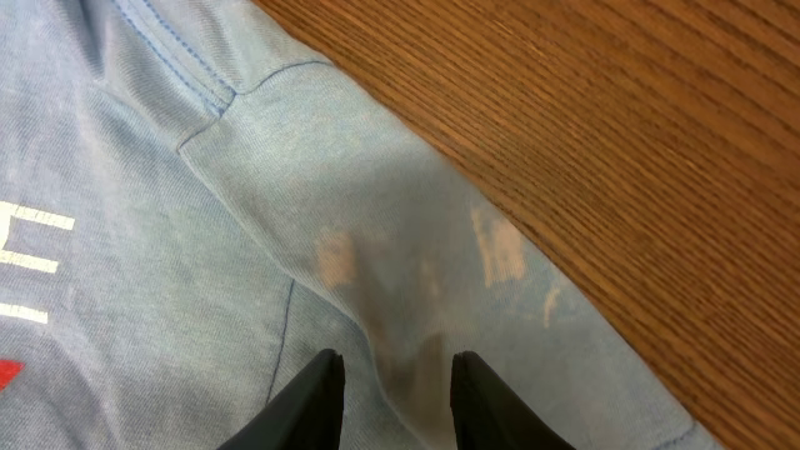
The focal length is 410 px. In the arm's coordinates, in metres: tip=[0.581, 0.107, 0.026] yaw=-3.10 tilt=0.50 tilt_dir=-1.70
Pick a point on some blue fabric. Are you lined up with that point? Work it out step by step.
Blue fabric: at (243, 229)
Where the gripper would land: (389, 349)
Offset right in the picture ≈ -0.043 m
Offset up in the picture ≈ 0.035 m
Picture right, in the arm's axes = (cos(yaw), sin(yaw)) = (cos(-3.10), sin(-3.10)) = (-0.999, -0.042)
Picture up, in the arm's axes = (-sin(yaw), cos(yaw)) = (0.042, -0.999)
Move = offset right · picture right + offset up · picture up = -0.043 · (-0.999, -0.042) + 0.035 · (0.042, -0.999) = (0.044, -0.033) m
New position = tip + move = (0.581, 0.107) + (0.044, -0.033) = (0.625, 0.074) m
Length of the move = √(0.044² + (-0.033)²) = 0.055 m
Lined up (within 0.02 m)? 0.055 ≥ 0.02, so no
